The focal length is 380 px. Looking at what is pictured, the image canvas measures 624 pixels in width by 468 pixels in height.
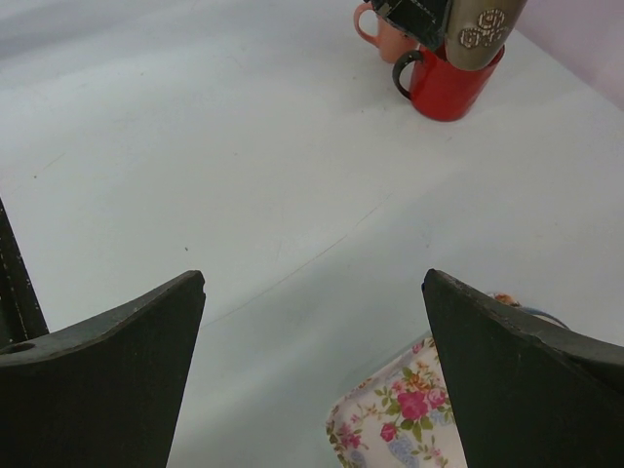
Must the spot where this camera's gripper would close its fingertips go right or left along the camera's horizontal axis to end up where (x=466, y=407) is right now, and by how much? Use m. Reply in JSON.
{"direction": "right", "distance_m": 0.045}

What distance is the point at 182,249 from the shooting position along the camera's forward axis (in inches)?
14.88

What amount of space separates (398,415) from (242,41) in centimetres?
49.5

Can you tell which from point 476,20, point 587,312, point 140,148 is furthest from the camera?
point 140,148

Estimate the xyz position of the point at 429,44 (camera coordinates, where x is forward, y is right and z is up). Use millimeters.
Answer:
(338, 101, 172)

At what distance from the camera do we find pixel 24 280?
0.361 meters

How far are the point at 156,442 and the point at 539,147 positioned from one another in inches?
19.81

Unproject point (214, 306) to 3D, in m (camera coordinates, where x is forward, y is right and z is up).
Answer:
(0.353, -0.095, -0.065)

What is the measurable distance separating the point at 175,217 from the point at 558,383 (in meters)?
0.380

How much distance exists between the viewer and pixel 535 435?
76mm

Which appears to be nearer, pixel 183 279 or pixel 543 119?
pixel 183 279

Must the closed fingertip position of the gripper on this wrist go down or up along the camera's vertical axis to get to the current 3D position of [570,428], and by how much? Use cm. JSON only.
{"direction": "down", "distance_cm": 1.7}

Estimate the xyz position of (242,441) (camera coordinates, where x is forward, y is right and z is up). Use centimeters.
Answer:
(30.5, -6.0, -16.5)

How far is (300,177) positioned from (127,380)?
13.76 inches

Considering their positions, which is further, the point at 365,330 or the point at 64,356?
the point at 365,330

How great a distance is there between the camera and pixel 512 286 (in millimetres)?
377

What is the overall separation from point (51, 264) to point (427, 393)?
36.9cm

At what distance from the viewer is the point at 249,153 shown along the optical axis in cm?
43.5

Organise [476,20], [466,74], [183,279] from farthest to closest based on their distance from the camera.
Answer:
1. [466,74]
2. [476,20]
3. [183,279]

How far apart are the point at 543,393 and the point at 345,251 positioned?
0.314 m

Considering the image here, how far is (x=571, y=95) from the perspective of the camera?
50.4 centimetres

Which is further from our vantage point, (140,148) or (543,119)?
(543,119)

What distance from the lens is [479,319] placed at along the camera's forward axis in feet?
0.329

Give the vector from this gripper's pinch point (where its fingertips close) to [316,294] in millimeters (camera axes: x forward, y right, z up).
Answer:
(213, 1, -39)

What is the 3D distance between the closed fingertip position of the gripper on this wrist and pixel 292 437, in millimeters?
216

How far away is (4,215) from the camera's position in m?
0.388

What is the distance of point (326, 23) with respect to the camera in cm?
54.8
